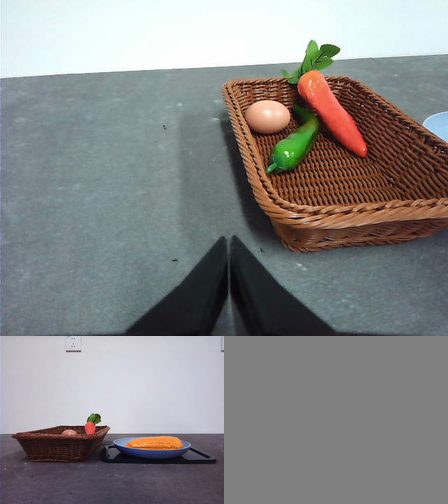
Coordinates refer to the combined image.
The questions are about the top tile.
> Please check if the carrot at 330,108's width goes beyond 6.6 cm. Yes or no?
No.
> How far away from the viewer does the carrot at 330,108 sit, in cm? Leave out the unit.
40.5
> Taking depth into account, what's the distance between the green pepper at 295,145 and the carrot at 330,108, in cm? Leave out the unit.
9.7
